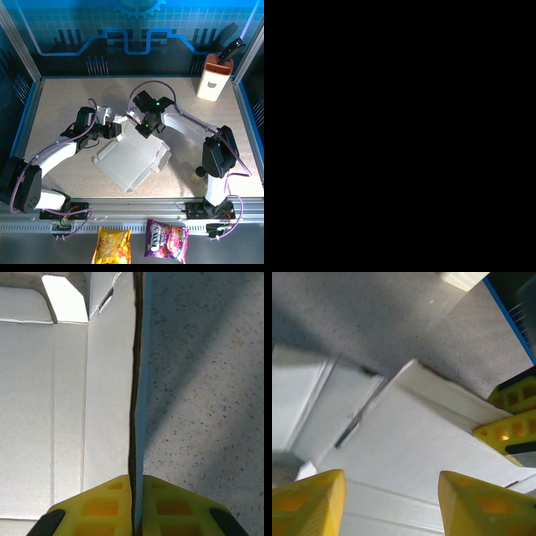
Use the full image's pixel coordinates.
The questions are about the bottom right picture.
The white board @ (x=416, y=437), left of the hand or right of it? right
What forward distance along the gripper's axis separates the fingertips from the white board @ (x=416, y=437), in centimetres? about 7.3 centimetres
